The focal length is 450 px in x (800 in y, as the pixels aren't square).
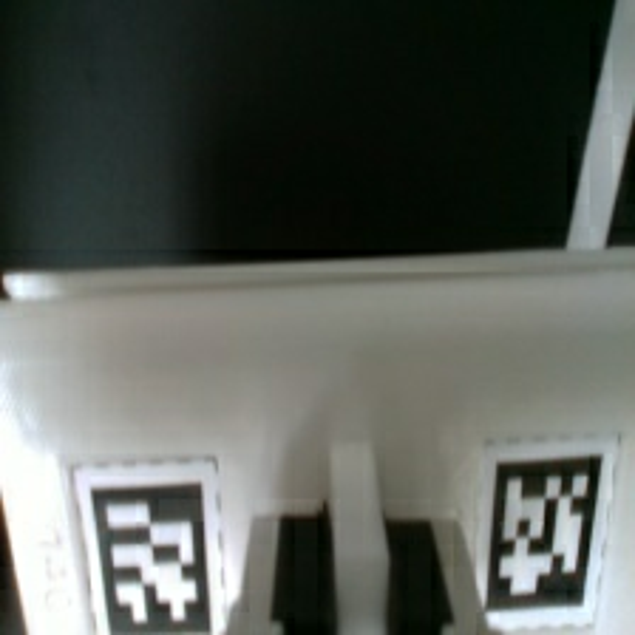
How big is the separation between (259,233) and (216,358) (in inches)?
1.68

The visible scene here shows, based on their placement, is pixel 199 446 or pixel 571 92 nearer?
pixel 199 446

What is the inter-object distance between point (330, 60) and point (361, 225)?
0.02 metres

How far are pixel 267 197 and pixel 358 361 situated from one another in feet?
0.15

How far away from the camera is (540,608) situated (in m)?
0.09

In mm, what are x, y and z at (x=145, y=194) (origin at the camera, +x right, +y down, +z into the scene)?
(-44, -16, 111)

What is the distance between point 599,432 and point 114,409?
3.32 inches

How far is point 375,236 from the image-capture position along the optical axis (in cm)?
11.7

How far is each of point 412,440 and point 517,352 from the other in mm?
20

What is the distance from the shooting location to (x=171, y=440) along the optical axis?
0.255 ft

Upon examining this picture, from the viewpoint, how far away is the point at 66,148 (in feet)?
0.35

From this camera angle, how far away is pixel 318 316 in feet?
0.24

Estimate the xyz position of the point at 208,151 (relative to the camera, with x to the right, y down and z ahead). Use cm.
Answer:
(-2.8, -2.2, 11.0)

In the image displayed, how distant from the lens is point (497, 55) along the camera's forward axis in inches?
4.41

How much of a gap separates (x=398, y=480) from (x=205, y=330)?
3.7cm

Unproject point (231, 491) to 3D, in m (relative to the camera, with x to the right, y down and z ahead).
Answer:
(-0.016, 0.018, 0.080)

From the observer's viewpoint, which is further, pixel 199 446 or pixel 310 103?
pixel 310 103

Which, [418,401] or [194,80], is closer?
[418,401]

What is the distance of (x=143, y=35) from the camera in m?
0.10

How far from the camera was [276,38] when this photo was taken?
0.351 ft

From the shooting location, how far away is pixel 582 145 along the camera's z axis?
0.12 meters
